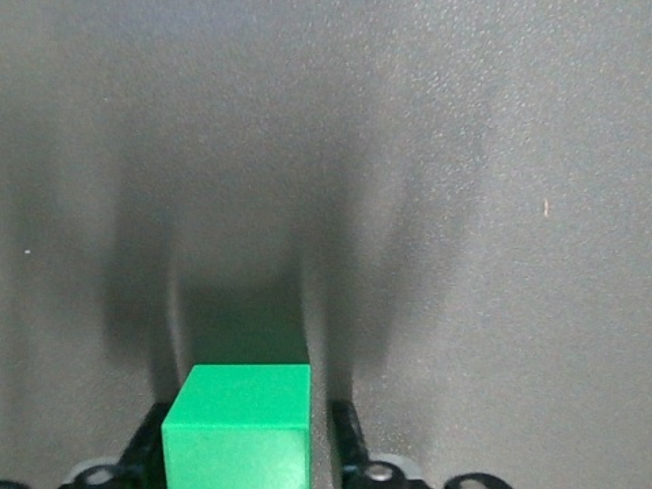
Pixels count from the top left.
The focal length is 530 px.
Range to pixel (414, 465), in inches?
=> Around 5.9 inches.
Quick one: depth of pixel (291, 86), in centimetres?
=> Somewhere near 13.9 centimetres.
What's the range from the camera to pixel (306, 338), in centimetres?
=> 15.2 centimetres.
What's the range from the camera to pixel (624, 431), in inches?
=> Approximately 6.3 inches.
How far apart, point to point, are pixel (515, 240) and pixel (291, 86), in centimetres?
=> My estimate is 7.4 centimetres.
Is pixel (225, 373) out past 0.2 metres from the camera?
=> nope
